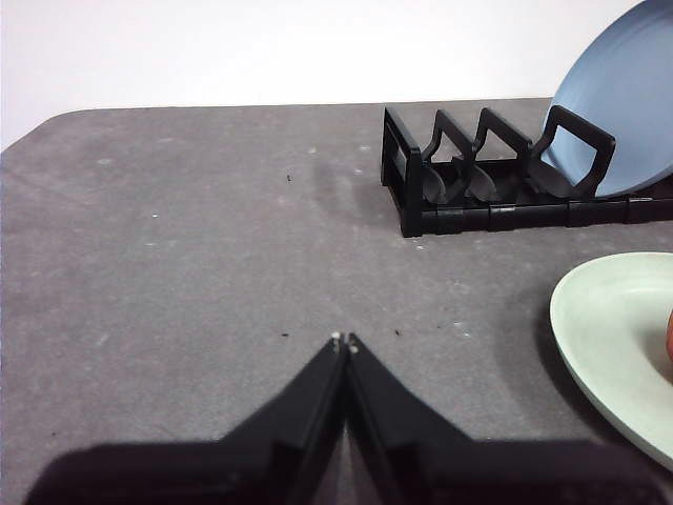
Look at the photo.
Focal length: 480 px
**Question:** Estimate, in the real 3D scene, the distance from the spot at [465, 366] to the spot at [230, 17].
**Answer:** The spot at [465, 366] and the spot at [230, 17] sit about 0.613 m from each other.

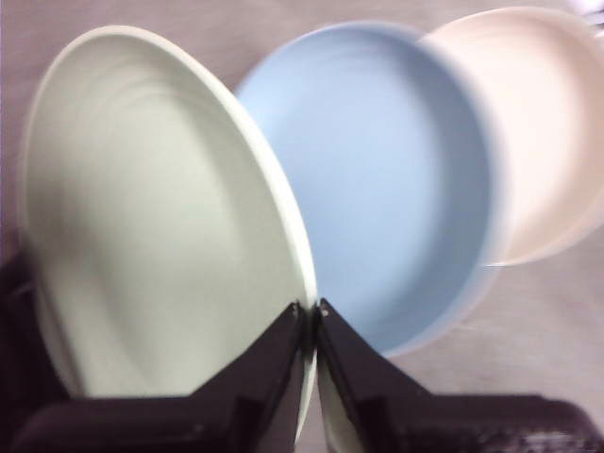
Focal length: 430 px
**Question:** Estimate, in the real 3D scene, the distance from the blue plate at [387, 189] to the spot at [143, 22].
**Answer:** The blue plate at [387, 189] and the spot at [143, 22] sit about 0.299 m from each other.

